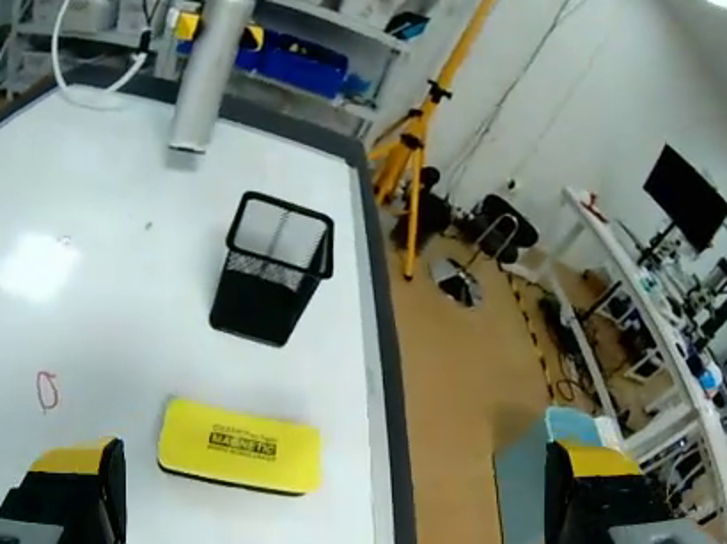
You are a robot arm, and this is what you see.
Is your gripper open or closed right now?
It's open
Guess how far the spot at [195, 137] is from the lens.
About 0.37 meters.
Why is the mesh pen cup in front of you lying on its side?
The mesh cup isn't lying on its side; it's standing upright on the table.
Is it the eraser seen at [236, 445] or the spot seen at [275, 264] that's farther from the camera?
The spot seen at [275, 264].
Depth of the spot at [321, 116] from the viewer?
About 2.16 meters.
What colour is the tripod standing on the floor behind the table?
Yellow-orange
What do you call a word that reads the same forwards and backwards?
A word that reads the same in both directions, such as 'level', is called a palindrome.
